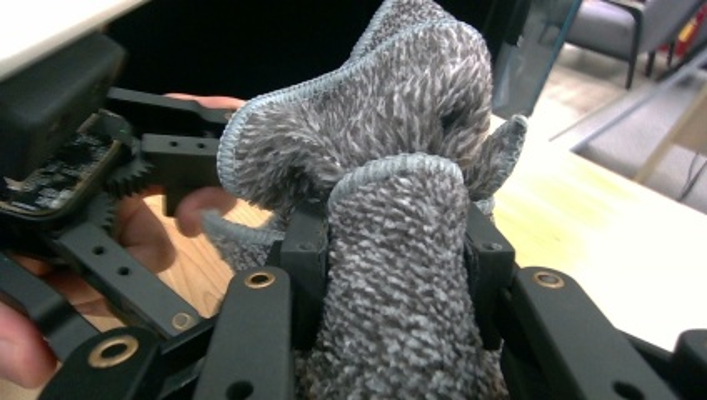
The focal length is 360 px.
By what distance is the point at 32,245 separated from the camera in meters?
0.109

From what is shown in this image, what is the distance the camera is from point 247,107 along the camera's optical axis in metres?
0.089

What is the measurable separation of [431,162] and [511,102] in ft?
6.223

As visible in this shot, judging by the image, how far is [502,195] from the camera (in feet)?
1.280

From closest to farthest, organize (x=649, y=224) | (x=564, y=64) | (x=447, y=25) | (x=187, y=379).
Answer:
(x=187, y=379) < (x=447, y=25) < (x=649, y=224) < (x=564, y=64)

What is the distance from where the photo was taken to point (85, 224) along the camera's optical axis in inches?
4.33

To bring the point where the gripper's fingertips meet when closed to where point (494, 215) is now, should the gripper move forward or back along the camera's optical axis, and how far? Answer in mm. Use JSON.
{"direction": "forward", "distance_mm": 250}

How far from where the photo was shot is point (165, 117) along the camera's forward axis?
0.146m

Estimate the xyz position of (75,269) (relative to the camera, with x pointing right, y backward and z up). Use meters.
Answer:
(-0.084, -0.109, -0.021)

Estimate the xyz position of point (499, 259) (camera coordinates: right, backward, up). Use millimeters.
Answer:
(30, -75, -12)

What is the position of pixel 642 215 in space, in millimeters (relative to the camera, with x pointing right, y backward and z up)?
(314, -388, -17)

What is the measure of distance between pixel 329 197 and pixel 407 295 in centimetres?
3.4

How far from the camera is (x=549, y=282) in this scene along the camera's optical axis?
0.230 feet

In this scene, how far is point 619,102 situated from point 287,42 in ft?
7.764

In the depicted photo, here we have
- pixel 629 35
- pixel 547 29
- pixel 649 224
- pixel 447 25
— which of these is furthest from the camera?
pixel 629 35

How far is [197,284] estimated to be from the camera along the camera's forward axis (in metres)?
0.268

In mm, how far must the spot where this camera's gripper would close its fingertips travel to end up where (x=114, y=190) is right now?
94

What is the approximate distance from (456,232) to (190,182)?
0.118 meters

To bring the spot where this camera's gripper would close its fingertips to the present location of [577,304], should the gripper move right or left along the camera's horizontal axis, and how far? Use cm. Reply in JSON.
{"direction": "right", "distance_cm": 3.1}

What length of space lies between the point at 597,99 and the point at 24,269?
9.603ft

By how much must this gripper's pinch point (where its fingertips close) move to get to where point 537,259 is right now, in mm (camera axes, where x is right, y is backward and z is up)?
(156, -209, -46)

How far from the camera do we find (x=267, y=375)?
4.9cm

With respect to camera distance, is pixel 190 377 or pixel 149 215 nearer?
pixel 190 377

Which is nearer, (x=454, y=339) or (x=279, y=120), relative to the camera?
(x=454, y=339)

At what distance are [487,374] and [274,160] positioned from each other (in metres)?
0.067

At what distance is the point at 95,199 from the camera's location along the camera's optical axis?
118 mm
